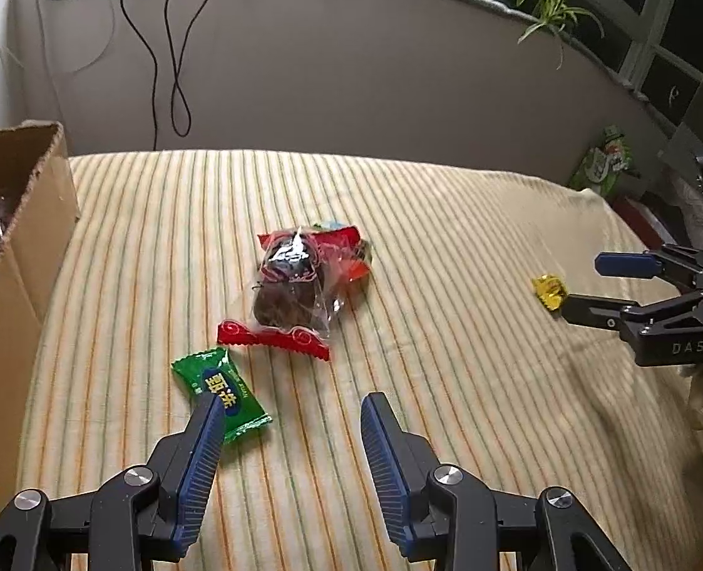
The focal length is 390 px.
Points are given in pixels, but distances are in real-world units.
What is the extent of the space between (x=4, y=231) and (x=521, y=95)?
2.685 feet

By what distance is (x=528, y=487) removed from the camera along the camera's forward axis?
15.7 cm

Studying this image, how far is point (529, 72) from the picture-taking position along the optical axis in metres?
0.62

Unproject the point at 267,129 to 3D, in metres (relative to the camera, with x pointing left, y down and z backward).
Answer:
(0.130, -0.256, -0.585)

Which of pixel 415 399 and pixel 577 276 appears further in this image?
pixel 577 276

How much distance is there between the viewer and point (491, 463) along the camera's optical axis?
162mm

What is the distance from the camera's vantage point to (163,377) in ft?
0.49

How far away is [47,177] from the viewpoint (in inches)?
5.33

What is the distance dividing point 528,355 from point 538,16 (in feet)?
2.22

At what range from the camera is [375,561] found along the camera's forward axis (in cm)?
12.0

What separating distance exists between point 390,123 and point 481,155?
9.09 inches

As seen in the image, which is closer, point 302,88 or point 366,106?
point 302,88

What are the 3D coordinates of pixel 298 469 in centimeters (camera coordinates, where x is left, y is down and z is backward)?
(1.9, 7.2, -13.9)

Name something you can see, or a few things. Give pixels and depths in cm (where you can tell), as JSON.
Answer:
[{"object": "cardboard box", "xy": [0, 288], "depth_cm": 9.5}, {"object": "green candy", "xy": [223, 394]}, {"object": "dark cake", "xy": [290, 288], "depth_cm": 16.2}, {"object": "striped cloth", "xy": [364, 513], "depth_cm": 13.3}]

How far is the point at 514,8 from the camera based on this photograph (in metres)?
0.52

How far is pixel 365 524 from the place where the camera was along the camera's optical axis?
0.425 feet

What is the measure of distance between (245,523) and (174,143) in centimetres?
59.6

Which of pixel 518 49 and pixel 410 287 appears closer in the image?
pixel 410 287
